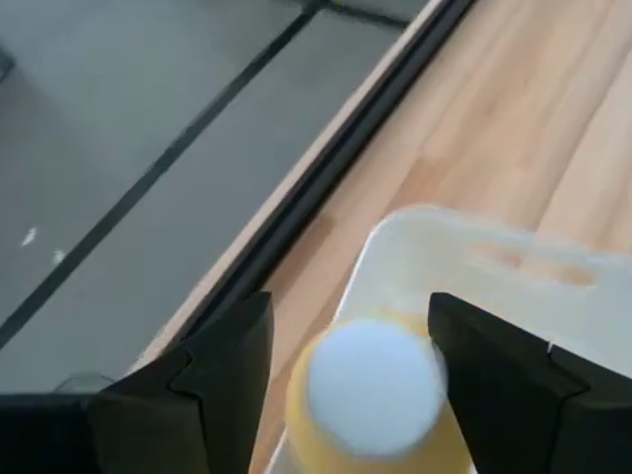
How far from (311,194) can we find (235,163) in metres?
1.231

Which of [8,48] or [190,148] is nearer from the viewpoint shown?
[190,148]

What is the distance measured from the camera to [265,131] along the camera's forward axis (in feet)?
4.984

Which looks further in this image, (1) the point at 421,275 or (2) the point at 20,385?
(2) the point at 20,385

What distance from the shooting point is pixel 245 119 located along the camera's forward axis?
156.8 centimetres

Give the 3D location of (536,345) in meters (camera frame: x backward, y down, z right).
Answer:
(-0.073, 0.019, 0.038)

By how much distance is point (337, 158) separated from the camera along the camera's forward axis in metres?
0.301

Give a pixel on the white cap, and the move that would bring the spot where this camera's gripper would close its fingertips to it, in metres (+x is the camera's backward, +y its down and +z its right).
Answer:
(371, 382), offset (0.023, 0.010, 0.001)

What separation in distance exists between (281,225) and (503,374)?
0.220 meters

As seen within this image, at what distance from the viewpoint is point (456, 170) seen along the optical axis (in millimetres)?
300

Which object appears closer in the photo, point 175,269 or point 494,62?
point 494,62

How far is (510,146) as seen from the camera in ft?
0.989

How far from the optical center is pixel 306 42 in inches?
67.81

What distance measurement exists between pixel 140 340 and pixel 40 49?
1698mm

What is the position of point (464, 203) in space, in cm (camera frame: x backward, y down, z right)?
(-28.6, -2.3, 9.9)

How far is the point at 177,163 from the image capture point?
59.93 inches

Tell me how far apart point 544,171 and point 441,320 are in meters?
0.236

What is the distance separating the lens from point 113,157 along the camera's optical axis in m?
1.598
